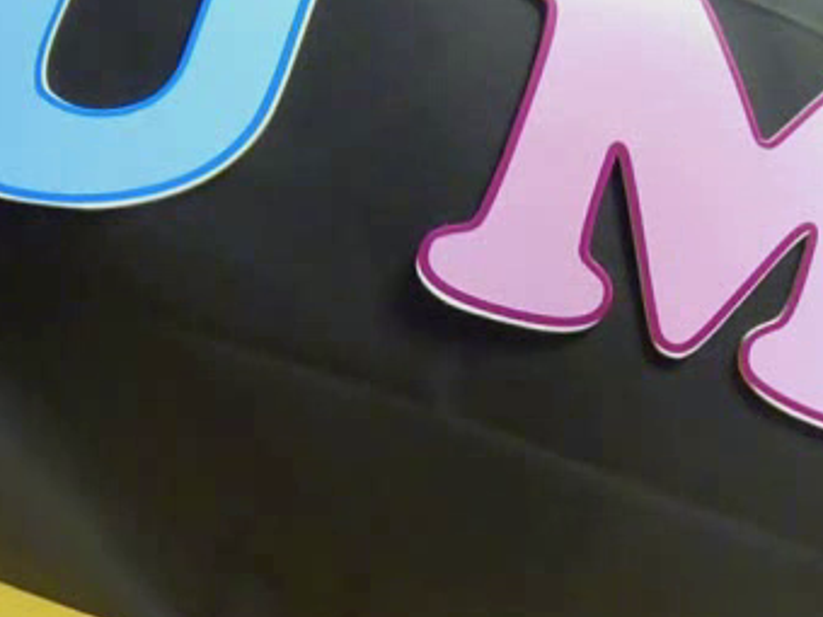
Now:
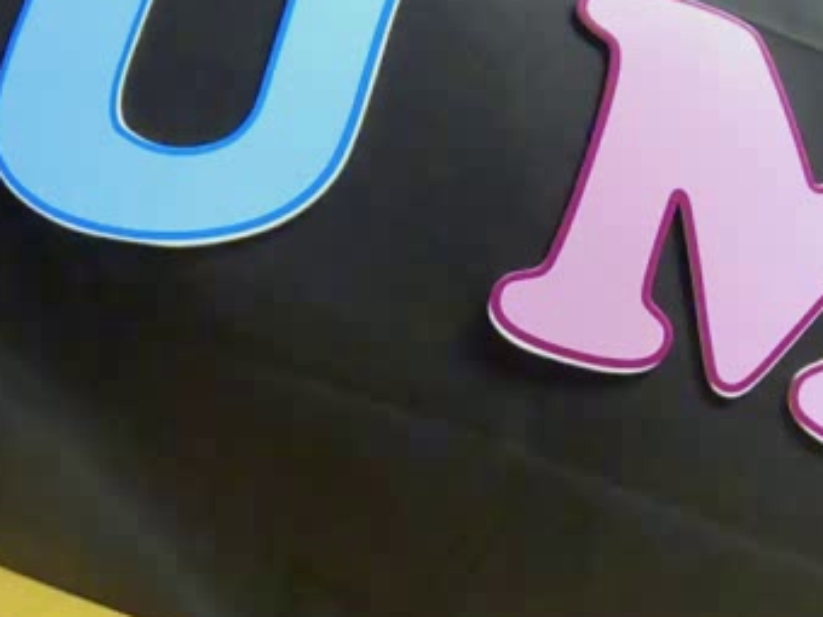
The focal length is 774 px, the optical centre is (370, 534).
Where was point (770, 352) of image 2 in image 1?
[718, 310]
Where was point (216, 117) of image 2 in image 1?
[141, 78]
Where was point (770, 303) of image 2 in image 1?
[717, 260]
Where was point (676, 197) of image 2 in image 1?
[615, 150]
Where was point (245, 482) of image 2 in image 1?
[168, 457]
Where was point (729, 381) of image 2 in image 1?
[674, 340]
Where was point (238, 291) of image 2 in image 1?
[160, 256]
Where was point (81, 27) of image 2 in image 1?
out of view
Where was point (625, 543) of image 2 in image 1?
[568, 516]
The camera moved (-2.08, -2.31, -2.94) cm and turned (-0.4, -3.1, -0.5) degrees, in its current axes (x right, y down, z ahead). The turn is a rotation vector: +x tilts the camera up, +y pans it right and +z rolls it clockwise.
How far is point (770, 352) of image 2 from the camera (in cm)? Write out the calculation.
In image 1: (718, 310)
Lens distortion: too large to triangulate
Estimated depth ~ 44.6 cm
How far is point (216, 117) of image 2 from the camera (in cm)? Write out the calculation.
In image 1: (141, 78)
Lens distortion: too large to triangulate
Estimated depth ~ 43.9 cm
